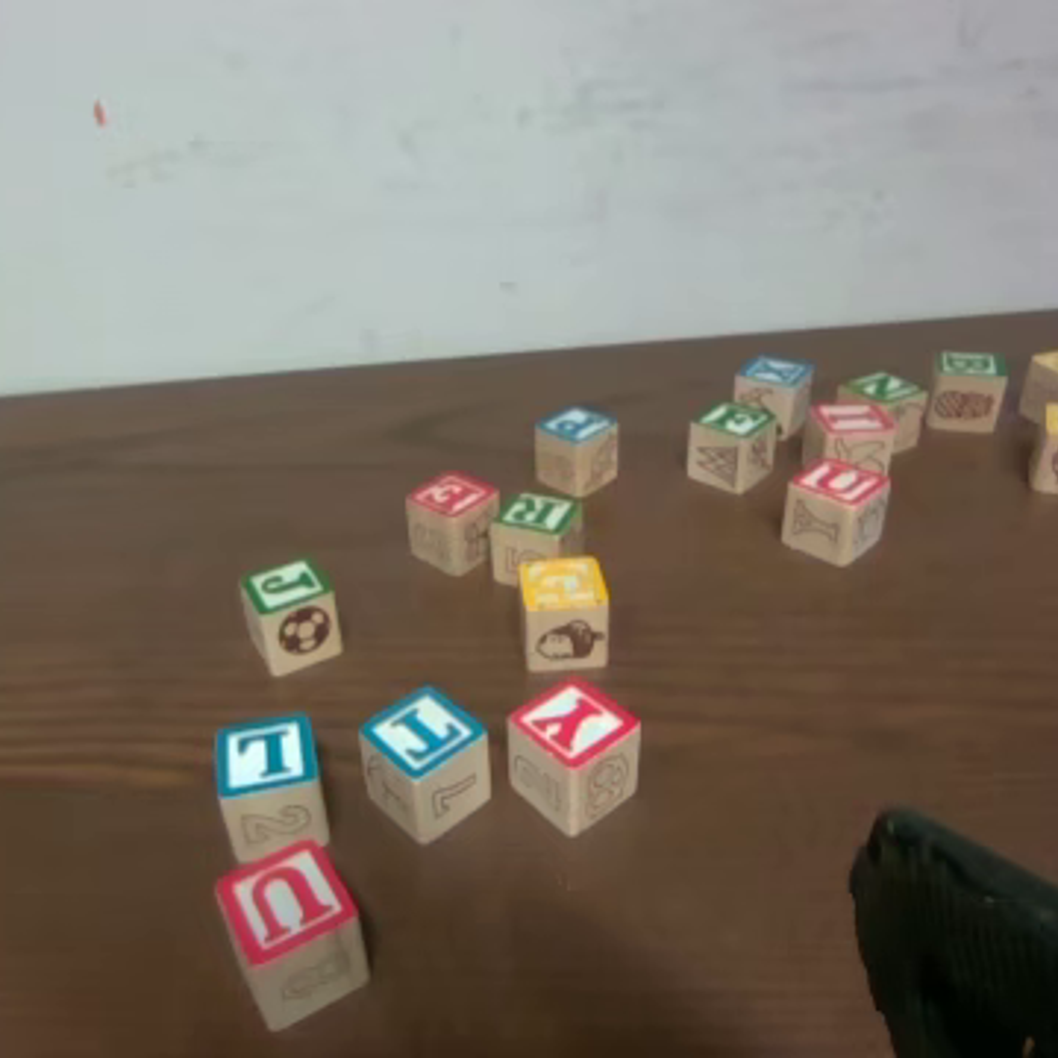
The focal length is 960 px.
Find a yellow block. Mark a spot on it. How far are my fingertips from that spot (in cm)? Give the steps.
Where the fingertips would meet: pixel (380, 867), depth ~ 9.5 cm
Yellow block: pixel (562, 583), depth ~ 35.4 cm
Ahead = object depth - fingertip depth = 35.4 - 9.5 = 25.9 cm
Right of the fingertips ~ 6.5 cm
Down from the fingertips ~ -1.4 cm
Straight-line distance = sqrt(ahead**2 + right**2 + down**2) = sqrt(25.9**2 + 6.5**2 + (-1.4)**2) = 26.7 cm
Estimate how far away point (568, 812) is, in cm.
28.9
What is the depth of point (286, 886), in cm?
25.5
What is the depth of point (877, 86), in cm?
52.6
